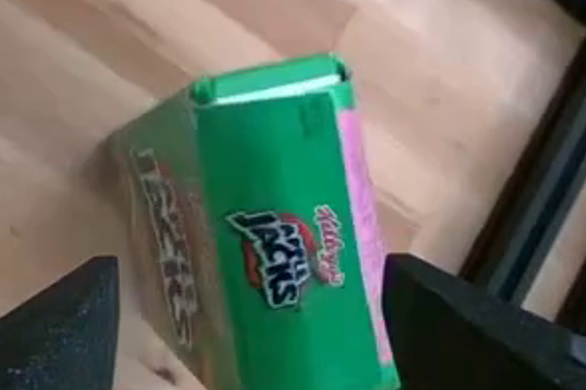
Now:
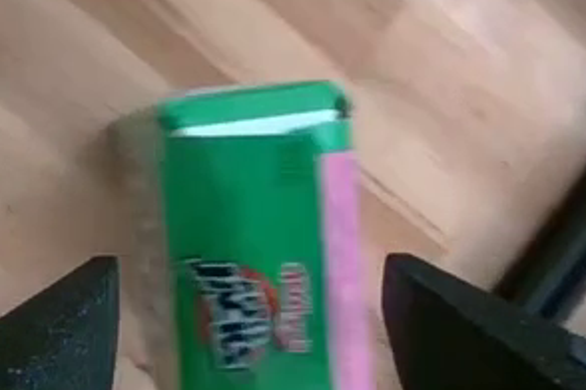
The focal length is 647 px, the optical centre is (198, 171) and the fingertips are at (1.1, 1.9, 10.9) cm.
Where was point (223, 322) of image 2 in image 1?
[270, 265]
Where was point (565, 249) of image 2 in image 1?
[522, 216]
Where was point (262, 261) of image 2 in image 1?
[297, 207]
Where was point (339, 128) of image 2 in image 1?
[346, 88]
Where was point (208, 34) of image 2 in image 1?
[185, 51]
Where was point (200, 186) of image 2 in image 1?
[235, 147]
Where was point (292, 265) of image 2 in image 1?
[323, 208]
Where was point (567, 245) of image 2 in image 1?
[523, 212]
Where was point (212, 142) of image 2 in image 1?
[243, 107]
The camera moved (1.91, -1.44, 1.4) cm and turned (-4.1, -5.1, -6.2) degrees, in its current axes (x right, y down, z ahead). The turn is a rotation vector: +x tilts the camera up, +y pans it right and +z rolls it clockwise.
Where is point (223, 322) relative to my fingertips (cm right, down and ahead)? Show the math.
In image 1: (270, 265)
Lens distortion: small
Without the rotation = (270, 265) rotated by (4.1, 5.1, 6.2) degrees = (320, 229)
Shift in x = 320 − 223 = 97 px
Pixels from centre = 320 − 198 = 122 px
Depth = (focal length × move right − pixels from centre × move ahead) ÷ shift = (647 × 1.91 − 122 × 1.4) ÷ 97 = (1235.77 − 170.8) ÷ 97 = 1064.97 ÷ 97 = 11.0 cm
Right of the camera = (x − centre x) × depth ÷ focal length = (223 − 198) × 11.0 ÷ 647 = 0.4 cm
Down from the camera = (y − centre y) × depth ÷ focal length = (322 − 171) × 11.0 ÷ 647 = 2.6 cm
From the fingertips = (right, down, depth) − fingertips = (0.4, 2.6, 11.0) − (1.1, 1.9, 10.9) = (-0.7, 0.7, 0.1) cm
Would closing now pinch that exact spot? yes
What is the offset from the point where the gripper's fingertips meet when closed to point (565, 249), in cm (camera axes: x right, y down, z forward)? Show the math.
In image 1: (522, 216)
Lens distortion: small
Without the rotation = (522, 216) rotated by (4.1, 5.1, 6.2) degrees = (591, 210)
Shift in y = 210 − 249 = -39 px
Pixels from centre = 210 − 171 = 39 px
Depth = (focal length × move down − pixels from centre × move ahead) ÷ shift = (647 × (-1.44) − 39 × 1.4) ÷ (-39) = (-931.68 − 54.6) ÷ (-39) = -986.28 ÷ (-39) = 25.3 cm
Right of the camera = (x − centre x) × depth ÷ focal length = (565 − 198) × 25.3 ÷ 647 = 14.4 cm
Down from the camera = (y − centre y) × depth ÷ focal length = (249 − 171) × 25.3 ÷ 647 = 3.1 cm
From the fingertips = (right, down, depth) − fingertips = (14.4, 3.1, 25.3) − (1.1, 1.9, 10.9) = (13.3, 1.2, 14.4) cm
Would closing now pinch that exact spot? no
